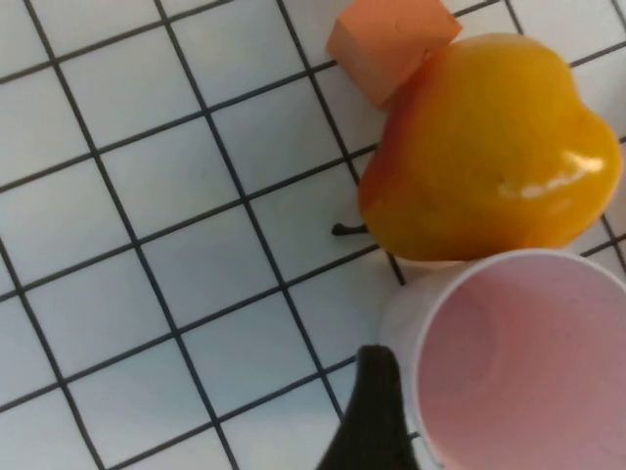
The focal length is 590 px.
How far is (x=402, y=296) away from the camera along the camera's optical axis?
0.871 feet

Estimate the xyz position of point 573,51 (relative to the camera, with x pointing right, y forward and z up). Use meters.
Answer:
(0.137, 0.319, 0.101)

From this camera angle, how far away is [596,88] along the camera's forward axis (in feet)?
1.046

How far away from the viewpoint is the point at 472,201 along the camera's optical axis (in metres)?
0.209

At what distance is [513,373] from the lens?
0.265 metres

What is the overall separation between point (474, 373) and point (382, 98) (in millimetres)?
138

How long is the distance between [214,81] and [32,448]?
0.189 metres

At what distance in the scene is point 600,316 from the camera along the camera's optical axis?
21.8 cm

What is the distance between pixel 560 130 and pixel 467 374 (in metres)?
0.128

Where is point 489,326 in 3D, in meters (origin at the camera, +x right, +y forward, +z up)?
(0.083, 0.284, -0.041)

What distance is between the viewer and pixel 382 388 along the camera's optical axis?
0.090m

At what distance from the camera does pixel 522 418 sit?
0.782 ft

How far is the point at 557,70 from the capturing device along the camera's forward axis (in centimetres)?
21.2

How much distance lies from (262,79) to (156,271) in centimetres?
10.8

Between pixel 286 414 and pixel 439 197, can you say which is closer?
pixel 439 197

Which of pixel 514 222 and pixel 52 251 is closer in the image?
pixel 514 222

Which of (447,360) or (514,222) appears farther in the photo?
(447,360)

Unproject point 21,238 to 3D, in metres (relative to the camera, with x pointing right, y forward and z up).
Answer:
(-0.135, 0.275, 0.001)

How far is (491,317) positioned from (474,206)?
0.093m

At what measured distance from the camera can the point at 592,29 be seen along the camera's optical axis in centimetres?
32.2

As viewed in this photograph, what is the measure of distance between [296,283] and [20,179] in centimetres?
13.7
